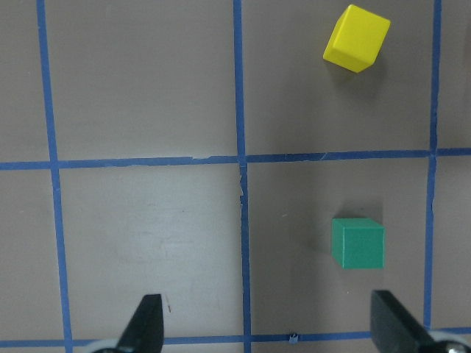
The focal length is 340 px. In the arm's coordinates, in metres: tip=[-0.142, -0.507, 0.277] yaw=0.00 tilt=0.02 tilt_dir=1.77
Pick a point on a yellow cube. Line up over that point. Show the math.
Yellow cube: pixel (357, 38)
Going straight down, the gripper lands at: (248, 202)
Offset right in the image ≈ 0.118 m
Offset up in the image ≈ 0.188 m
Image right, in the arm's axes = (cos(yaw), sin(yaw)) = (cos(0.00), sin(0.00)) = (1.000, 0.000)
Image up, in the arm's axes = (-sin(yaw), cos(yaw)) = (0.000, 1.000)
Move = offset right · image right + offset up · image up = 0.118 · (1.000, 0.000) + 0.188 · (0.000, 1.000) = (0.118, 0.188) m
New position = tip + move = (-0.142, -0.507) + (0.118, 0.188) = (-0.024, -0.319) m
Distance to move = √(0.118² + 0.188²) = 0.222 m
Already lined up (within 0.02 m)? 0.222 ≥ 0.02, so no
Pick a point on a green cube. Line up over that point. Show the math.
Green cube: pixel (357, 237)
Going straight down, the gripper lands at: (248, 202)
Offset right in the image ≈ 0.124 m
Offset up in the image ≈ -0.033 m
Image right, in the arm's axes = (cos(yaw), sin(yaw)) = (cos(0.00), sin(0.00)) = (1.000, 0.000)
Image up, in the arm's axes = (-sin(yaw), cos(yaw)) = (0.000, 1.000)
Move = offset right · image right + offset up · image up = 0.124 · (1.000, 0.000) + (-0.033) · (0.000, 1.000) = (0.124, -0.033) m
New position = tip + move = (-0.142, -0.507) + (0.124, -0.033) = (-0.018, -0.540) m
Distance to move = √(0.124² + (-0.033)²) = 0.128 m
Already lined up (within 0.02 m)? 0.128 ≥ 0.02, so no
